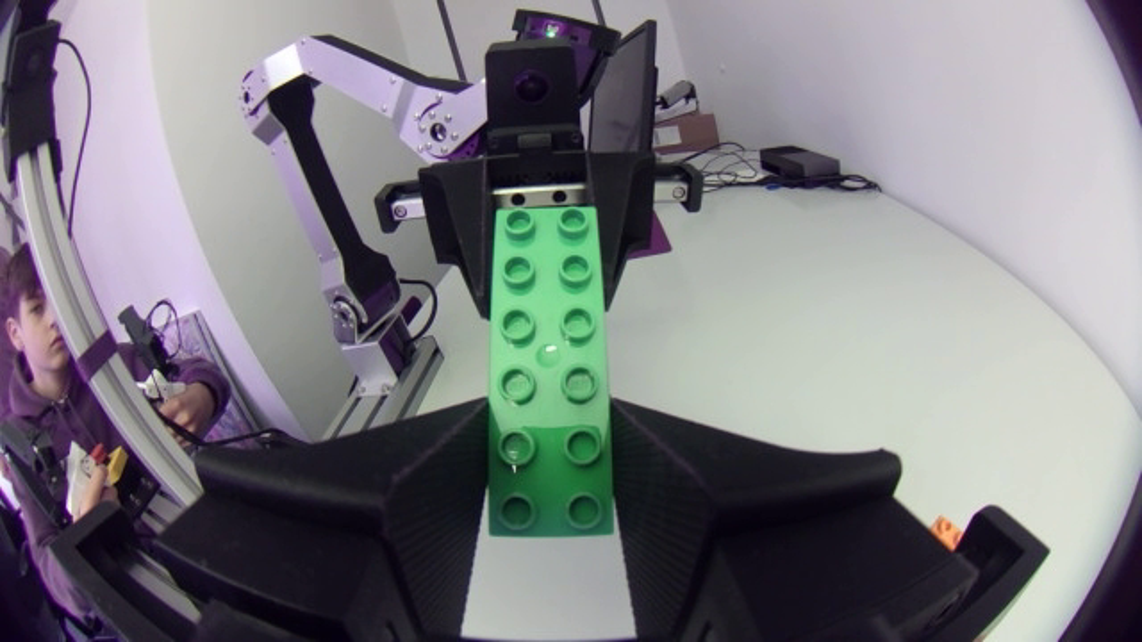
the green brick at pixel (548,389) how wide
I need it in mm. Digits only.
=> 32
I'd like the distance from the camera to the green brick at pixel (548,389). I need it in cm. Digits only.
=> 10.8
